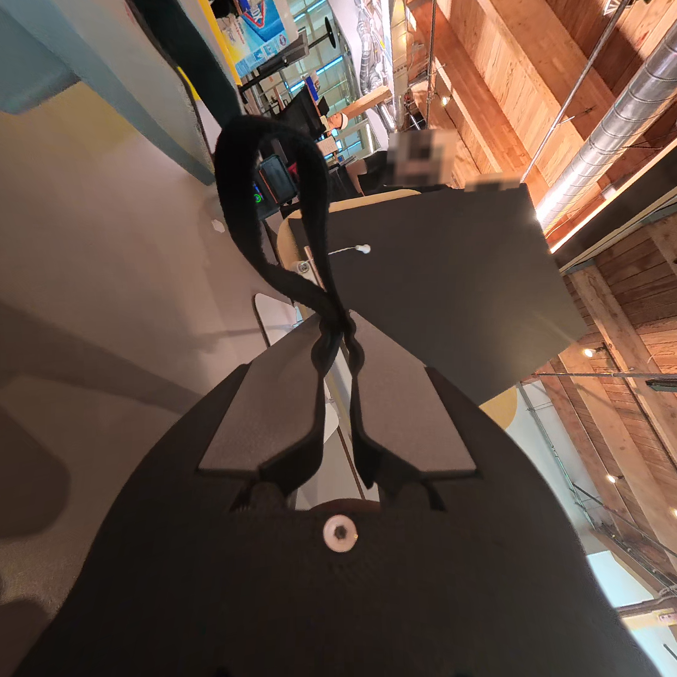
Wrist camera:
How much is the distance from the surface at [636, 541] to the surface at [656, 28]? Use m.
6.696 m

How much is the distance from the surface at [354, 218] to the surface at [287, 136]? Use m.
0.290 m

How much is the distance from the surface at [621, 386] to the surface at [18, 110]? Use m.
5.606 m

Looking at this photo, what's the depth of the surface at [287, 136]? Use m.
0.077 m

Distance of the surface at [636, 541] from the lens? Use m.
4.678 m

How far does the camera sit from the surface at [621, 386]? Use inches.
154.6 in

